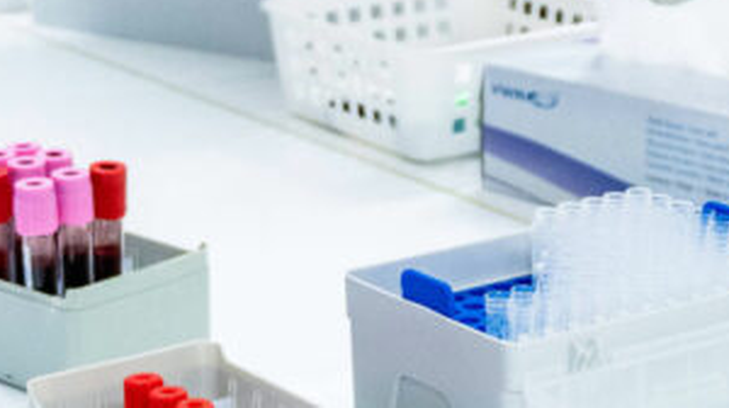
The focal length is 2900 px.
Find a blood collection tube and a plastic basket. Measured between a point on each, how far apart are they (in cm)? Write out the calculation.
Blood collection tube: at (74, 227), depth ≈ 120.4 cm
Plastic basket: at (411, 52), depth ≈ 145.2 cm
Offset across the image ≈ 18.9 cm
Depth offset = 145.2 − 120.4 = 24.8 cm
Total distance = √(offset across the image² + depth offset²) = √(18.9² + 24.8²) = 31.2 cm
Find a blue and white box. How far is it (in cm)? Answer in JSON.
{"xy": [681, 149], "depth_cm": 129.7}
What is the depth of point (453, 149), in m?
1.466
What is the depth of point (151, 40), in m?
1.730
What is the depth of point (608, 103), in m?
1.335
